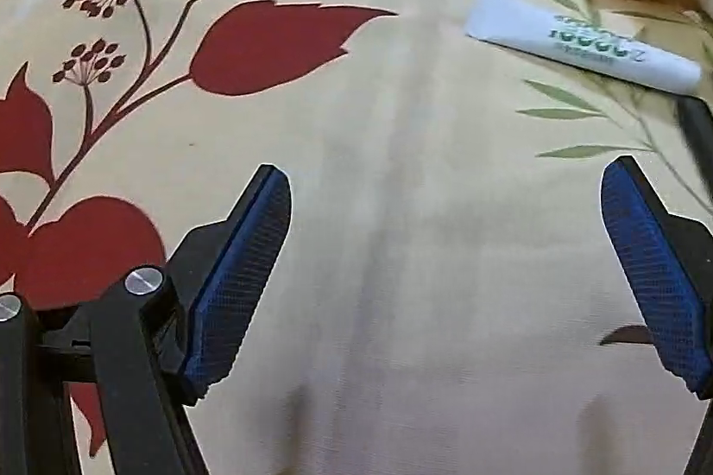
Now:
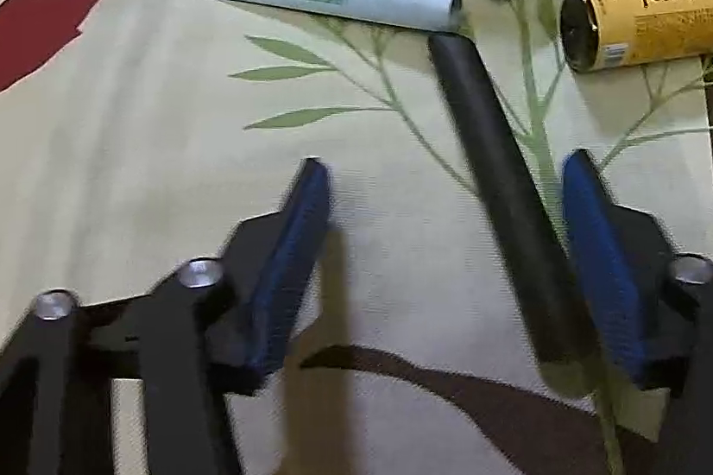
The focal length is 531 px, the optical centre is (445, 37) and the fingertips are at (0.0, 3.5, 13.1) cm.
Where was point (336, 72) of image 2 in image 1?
[605, 118]
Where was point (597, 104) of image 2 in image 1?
out of view
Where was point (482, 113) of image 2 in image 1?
out of view
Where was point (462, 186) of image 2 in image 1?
[707, 212]
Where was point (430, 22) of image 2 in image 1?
[683, 88]
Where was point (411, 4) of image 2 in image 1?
[669, 73]
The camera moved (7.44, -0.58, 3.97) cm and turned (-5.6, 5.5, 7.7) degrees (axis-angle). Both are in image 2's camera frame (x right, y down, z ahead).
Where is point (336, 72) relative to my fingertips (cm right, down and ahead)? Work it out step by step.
In image 1: (605, 118)
Lens distortion: small
Without the rotation = (605, 118) rotated by (5.6, -5.5, -7.7) degrees = (555, 46)
Disparity in x = 555 - 336 = 219 px
Pixels from centre = 555 - 445 = 110 px
Depth = (focal length * move right - pixels from centre * move ahead) / disparity = (531 * 7.44 - 110 * 3.97) / 219 = (3950.64 - 436.7) / 219 = 3513.94 / 219 = 16.0 cm
Right of the camera = (x - centre x) * depth / focal length = (336 - 445) * 16.0 / 531 = -3.3 cm
Down from the camera = (y - centre y) * depth / focal length = (72 - 37) * 16.0 / 531 = 1.1 cm
Offset = (right, down, depth) - fingertips = (-3.3, 1.1, 16.0) - (0.0, 3.5, 13.1) = (-3.3, -2.4, 2.9) cm
Would the fingertips close on that exact spot? no
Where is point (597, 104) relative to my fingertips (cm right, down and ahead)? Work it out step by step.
In image 1: out of view, so can't triangulate
Estimated depth ~ 14.5 cm
Right of the camera ~ 4.3 cm
Down from the camera ~ 1.9 cm
Offset = (right, down, depth) - fingertips = (4.3, 1.9, 14.5) - (0.0, 3.5, 13.1) = (4.3, -1.6, 1.4) cm
Would the fingertips close on that exact spot? no
